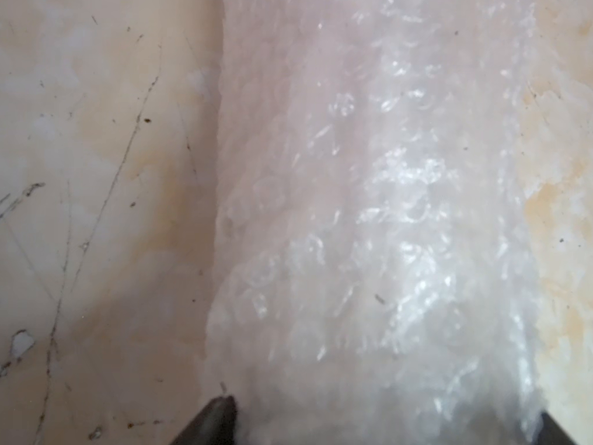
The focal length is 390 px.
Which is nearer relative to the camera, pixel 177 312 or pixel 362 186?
pixel 362 186

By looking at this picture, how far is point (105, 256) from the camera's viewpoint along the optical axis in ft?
0.508

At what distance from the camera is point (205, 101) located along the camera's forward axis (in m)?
0.170

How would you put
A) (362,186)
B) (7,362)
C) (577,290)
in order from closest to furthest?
(362,186), (7,362), (577,290)

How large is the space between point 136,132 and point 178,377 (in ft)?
0.285

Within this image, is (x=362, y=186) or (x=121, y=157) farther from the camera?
(x=121, y=157)

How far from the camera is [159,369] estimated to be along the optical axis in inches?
5.95

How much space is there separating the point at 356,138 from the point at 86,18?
0.137 metres

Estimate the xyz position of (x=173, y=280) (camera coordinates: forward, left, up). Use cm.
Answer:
(15.7, 4.3, -1.9)

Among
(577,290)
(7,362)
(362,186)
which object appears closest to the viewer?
(362,186)

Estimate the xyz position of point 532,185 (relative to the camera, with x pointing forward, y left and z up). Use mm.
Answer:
(195, -129, 19)

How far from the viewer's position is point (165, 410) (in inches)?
5.89

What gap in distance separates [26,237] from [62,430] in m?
0.060

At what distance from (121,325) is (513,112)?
0.203 meters

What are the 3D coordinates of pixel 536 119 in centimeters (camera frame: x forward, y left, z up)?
(20.3, -13.8, 5.6)

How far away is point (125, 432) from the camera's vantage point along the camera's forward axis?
5.77 inches

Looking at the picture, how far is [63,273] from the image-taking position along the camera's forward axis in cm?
15.2

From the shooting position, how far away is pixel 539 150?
20.0 centimetres

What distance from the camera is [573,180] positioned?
0.659 ft

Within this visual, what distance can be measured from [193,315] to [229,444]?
2.56 inches

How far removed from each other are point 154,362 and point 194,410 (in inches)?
0.83

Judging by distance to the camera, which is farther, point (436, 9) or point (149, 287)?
point (149, 287)

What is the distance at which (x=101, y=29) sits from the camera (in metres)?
0.169
